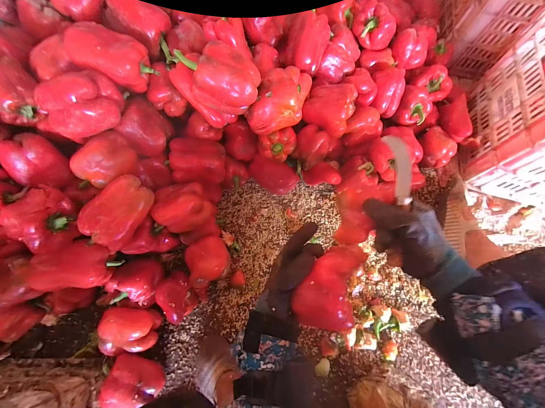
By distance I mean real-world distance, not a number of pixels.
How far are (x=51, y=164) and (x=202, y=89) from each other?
320 millimetres

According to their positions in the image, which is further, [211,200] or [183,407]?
[211,200]

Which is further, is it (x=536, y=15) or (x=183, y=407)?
(x=536, y=15)

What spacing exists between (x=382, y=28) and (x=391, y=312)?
67.1cm

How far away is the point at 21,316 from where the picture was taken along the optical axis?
476 millimetres

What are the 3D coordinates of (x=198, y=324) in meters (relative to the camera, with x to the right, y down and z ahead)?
(-0.168, 0.274, 0.534)

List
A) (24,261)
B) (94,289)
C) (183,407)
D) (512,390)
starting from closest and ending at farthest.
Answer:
1. (512,390)
2. (183,407)
3. (24,261)
4. (94,289)

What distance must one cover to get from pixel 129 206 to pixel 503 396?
560mm

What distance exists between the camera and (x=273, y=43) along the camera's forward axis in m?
0.574

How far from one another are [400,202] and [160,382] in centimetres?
55.7

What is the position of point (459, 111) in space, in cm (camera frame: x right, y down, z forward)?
(48.8, -24.3, 61.5)

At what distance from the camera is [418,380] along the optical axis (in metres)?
0.496

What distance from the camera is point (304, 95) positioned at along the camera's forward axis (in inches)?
20.09

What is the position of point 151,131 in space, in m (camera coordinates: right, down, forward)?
(-0.246, -0.147, 0.480)

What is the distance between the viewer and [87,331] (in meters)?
0.538

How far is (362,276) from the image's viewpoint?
0.565 metres

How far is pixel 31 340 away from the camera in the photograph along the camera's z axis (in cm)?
55.5

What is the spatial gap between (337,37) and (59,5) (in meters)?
0.629

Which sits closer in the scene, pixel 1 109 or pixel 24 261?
pixel 1 109

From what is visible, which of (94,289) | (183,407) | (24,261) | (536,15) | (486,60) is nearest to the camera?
(183,407)

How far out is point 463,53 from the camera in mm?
726

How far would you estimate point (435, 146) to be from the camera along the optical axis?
615 mm

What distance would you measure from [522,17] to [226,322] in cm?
106.1
